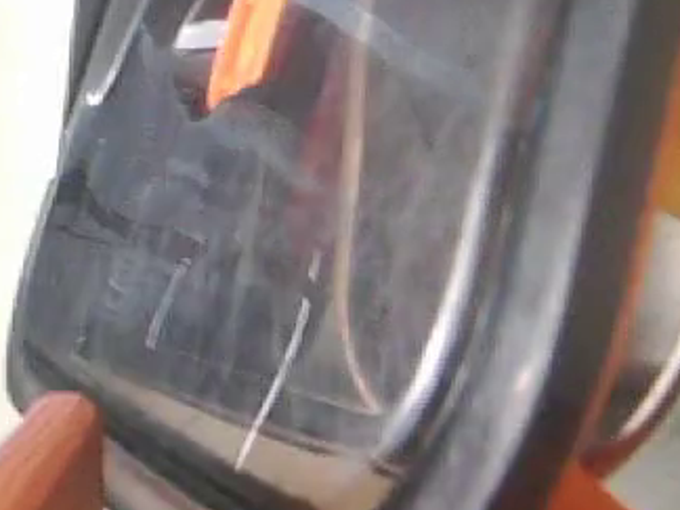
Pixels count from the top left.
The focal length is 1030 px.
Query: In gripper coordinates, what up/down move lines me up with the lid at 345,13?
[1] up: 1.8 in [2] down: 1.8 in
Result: [1]
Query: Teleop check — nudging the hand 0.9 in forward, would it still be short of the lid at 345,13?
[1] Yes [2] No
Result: [1]
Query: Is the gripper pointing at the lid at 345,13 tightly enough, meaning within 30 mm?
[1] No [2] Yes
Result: [1]
